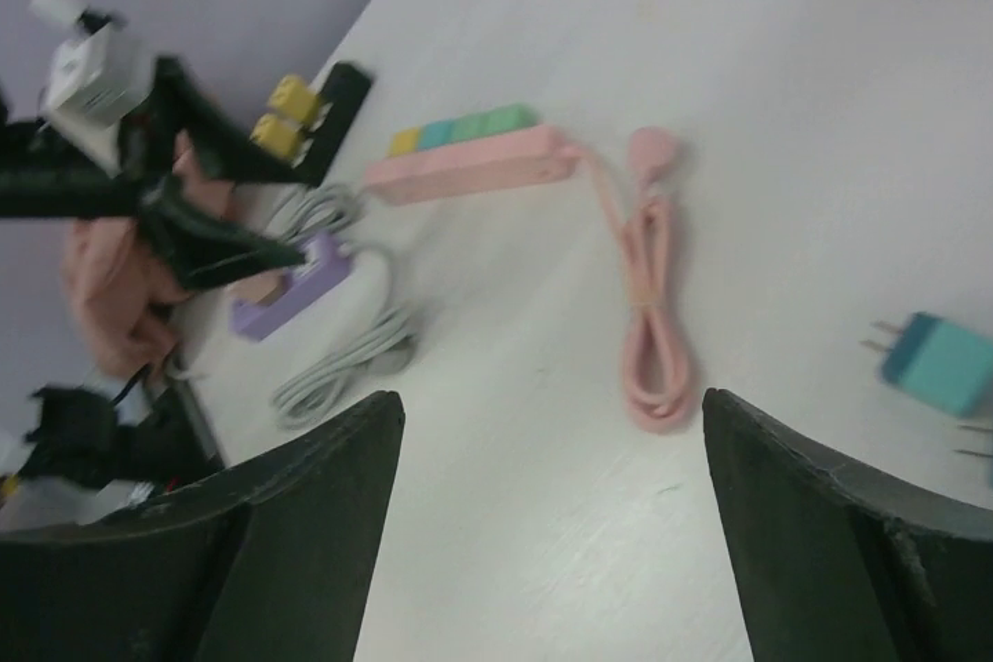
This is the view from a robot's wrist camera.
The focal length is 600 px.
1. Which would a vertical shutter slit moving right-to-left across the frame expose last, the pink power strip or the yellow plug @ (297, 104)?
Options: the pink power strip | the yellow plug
the yellow plug
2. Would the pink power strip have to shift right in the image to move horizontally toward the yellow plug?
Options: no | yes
no
